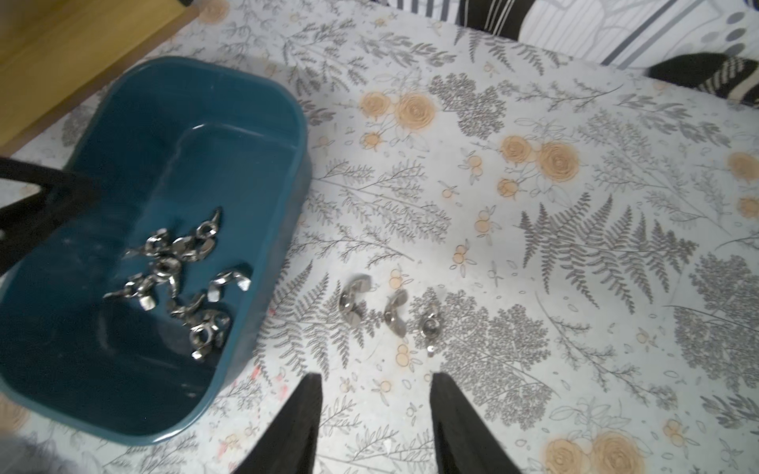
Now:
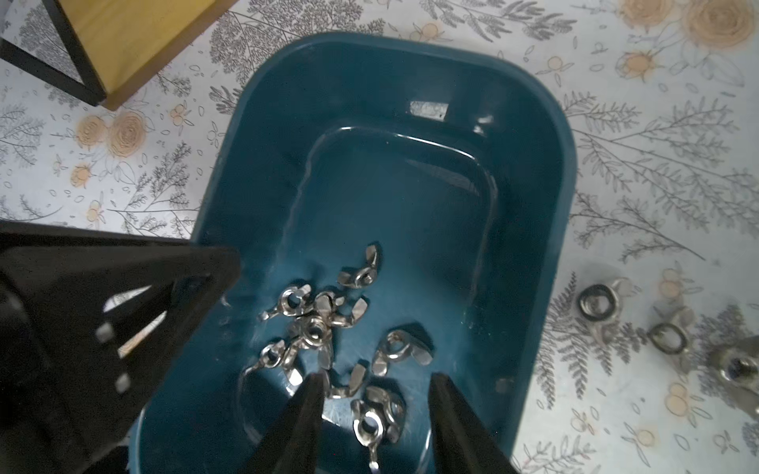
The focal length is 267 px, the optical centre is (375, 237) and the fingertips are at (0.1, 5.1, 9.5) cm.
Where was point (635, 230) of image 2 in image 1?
[374, 246]
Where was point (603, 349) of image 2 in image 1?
[358, 330]
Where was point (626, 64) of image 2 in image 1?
[365, 140]
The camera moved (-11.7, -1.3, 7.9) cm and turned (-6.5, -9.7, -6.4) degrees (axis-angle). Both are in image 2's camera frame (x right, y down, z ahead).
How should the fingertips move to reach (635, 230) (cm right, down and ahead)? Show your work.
Match in image 1: (374, 246)
Lens distortion: small
With the camera's turn undone = (374, 246) rotated by (6.5, 9.7, 6.4) degrees = (420, 218)
Shift in x = 420 − 635 = -215 px
Pixels from centre = 420 − 375 = 45 px
Depth = (focal length × move right − pixels from centre × move ahead) / shift = (267 × (-11.7) − 45 × 7.9) / (-215) = (-3123.9 − 355.5) / (-215) = -3479.4 / (-215) = 16.2 cm
Right of the camera = (x − centre x) × depth / focal length = (635 − 375) × 16.2 / 267 = 15.8 cm
Down from the camera = (y − centre y) × depth / focal length = (230 − 237) × 16.2 / 267 = -0.4 cm
From the fingertips = (right, down, depth) − fingertips = (15.8, -0.4, 16.2) − (0.1, 5.1, 9.5) = (15.7, -5.5, 6.7) cm
Between the fingers? no
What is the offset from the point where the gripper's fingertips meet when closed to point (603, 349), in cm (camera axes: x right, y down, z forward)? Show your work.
Match in image 1: (358, 330)
Lens distortion: small
With the camera's turn undone = (358, 330) rotated by (6.5, 9.7, 6.4) degrees = (395, 297)
Shift in x = 395 − 603 = -208 px
Pixels from centre = 395 − 375 = 20 px
Depth = (focal length × move right − pixels from centre × move ahead) / shift = (267 × (-11.7) − 20 × 7.9) / (-208) = (-3123.9 − 158) / (-208) = -3281.9 / (-208) = 15.8 cm
Right of the camera ≈ 13.5 cm
Down from the camera ≈ 6.2 cm
From the fingertips = (right, down, depth) − fingertips = (13.5, 6.2, 15.8) − (0.1, 5.1, 9.5) = (13.4, 1.1, 6.3) cm
Between the fingers? no
